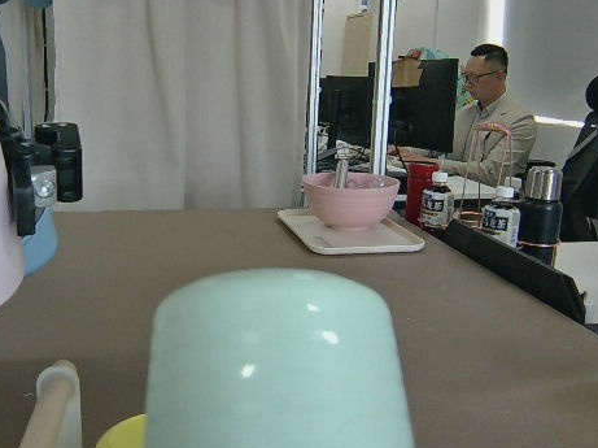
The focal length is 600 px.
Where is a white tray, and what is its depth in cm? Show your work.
Position in the image: (383, 238)
Edges: (289, 229), (423, 244)
Size in the image = √((423 - 289)² + (244 - 229)²) = 135 px
True size ≈ 25.2 cm
Depth = focal length · true size / size in the image = 600 · 25.2 / 135 = 112.0 cm
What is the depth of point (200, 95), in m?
1.93
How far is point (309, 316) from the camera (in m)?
0.11
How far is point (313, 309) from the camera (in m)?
0.12
